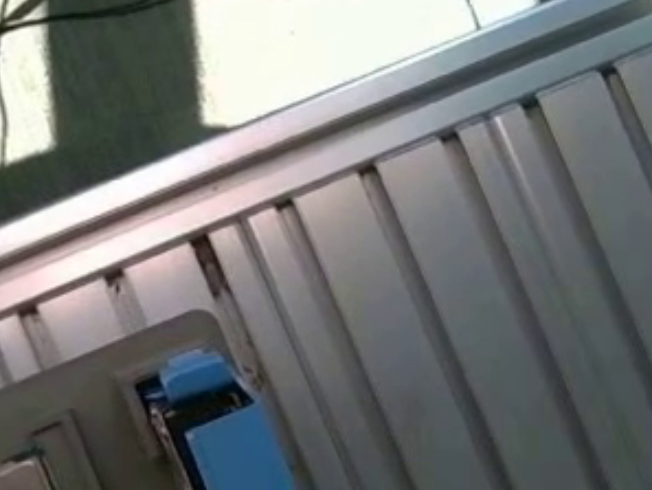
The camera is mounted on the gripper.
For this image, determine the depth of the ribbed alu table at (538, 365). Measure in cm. 39.7 centimetres
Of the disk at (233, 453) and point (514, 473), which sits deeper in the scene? point (514, 473)
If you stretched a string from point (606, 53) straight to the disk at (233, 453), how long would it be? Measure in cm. 29.0 centimetres
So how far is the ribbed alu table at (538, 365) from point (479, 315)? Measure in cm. 3.4 centimetres
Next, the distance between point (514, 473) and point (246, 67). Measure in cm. 97.4 centimetres
